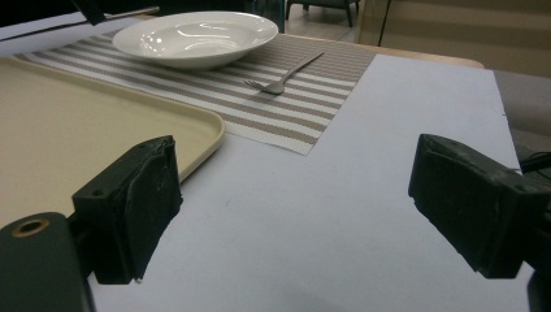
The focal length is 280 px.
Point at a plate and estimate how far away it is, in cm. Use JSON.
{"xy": [198, 40], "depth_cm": 42.9}
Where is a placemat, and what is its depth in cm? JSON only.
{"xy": [283, 120], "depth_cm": 26.6}
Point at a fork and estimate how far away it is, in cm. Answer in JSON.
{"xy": [274, 87], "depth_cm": 31.6}
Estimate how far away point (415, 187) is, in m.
0.097
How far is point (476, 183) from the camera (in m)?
0.072
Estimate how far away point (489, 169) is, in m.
0.072
